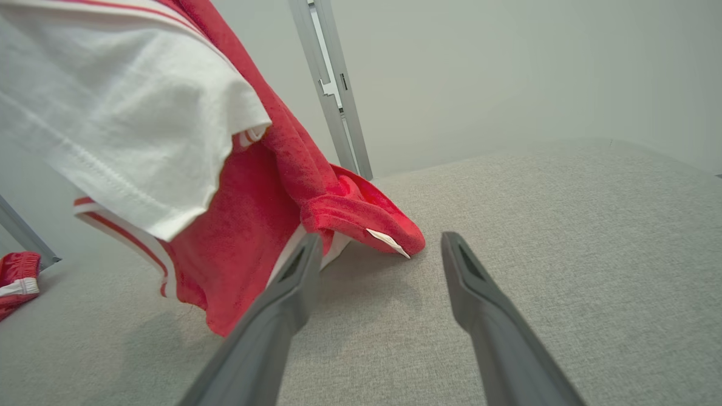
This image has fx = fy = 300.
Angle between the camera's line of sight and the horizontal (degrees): 28
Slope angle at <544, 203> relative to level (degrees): 0
